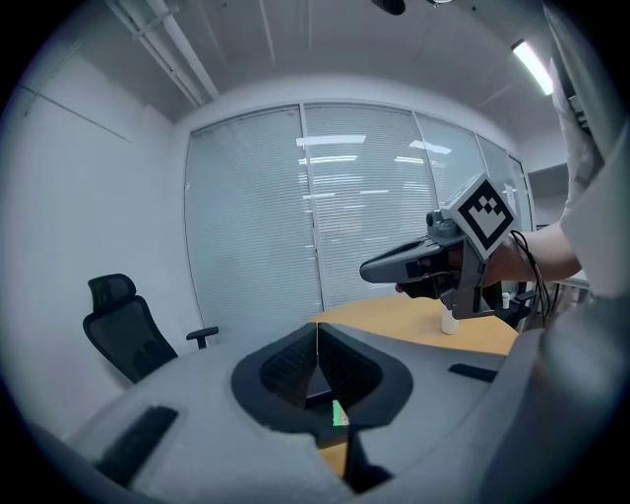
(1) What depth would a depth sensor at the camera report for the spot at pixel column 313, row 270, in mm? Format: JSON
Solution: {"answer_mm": 1048}
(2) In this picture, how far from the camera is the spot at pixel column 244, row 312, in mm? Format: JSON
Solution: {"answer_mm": 1056}
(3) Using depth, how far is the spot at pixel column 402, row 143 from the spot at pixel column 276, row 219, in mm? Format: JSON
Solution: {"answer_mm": 1208}
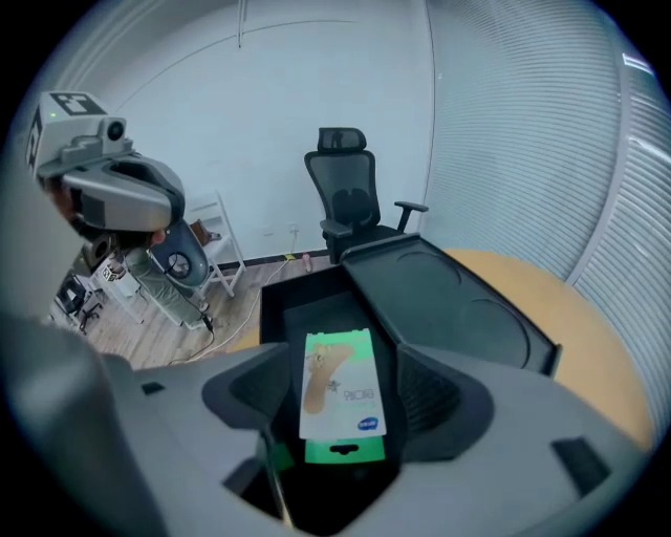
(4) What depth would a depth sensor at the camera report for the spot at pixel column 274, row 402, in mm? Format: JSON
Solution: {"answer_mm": 67}
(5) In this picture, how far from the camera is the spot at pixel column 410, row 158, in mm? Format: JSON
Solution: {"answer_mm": 1084}
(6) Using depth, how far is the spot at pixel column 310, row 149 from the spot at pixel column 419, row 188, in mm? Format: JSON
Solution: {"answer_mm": 926}
